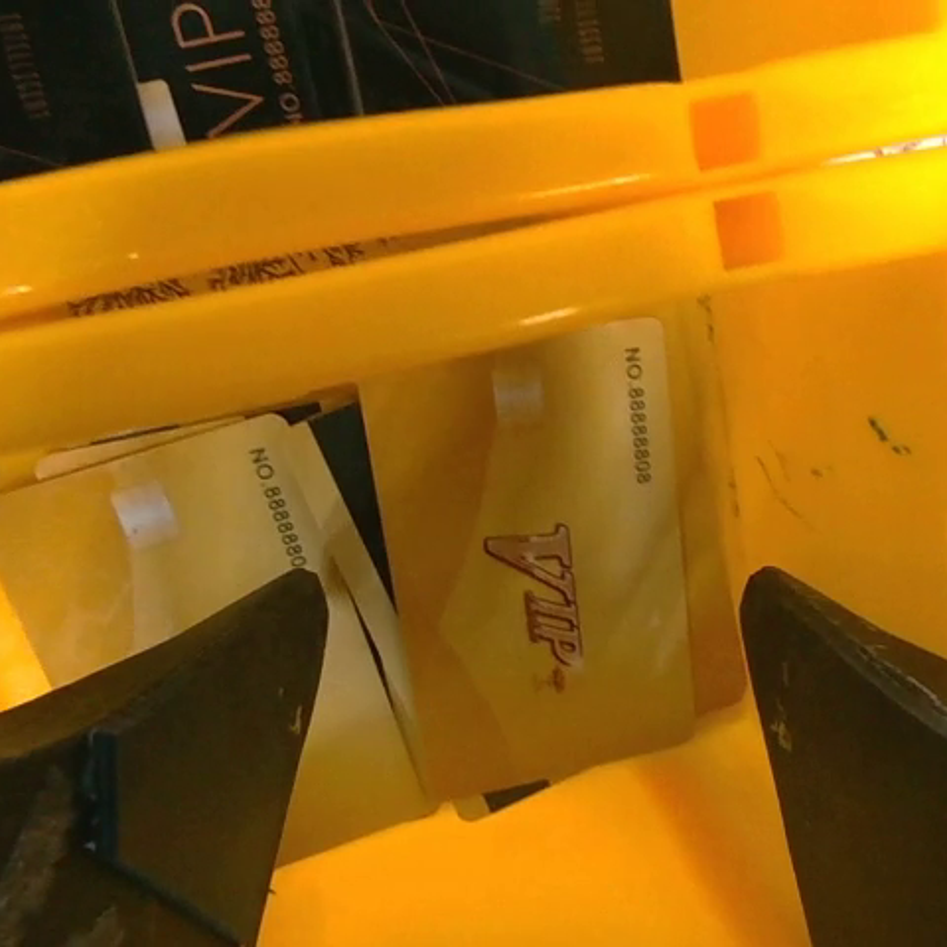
Q1. Is the gripper going to be short of the tan card at (519,435) even after moving 1.2 inches in the direction it points?
A1. No.

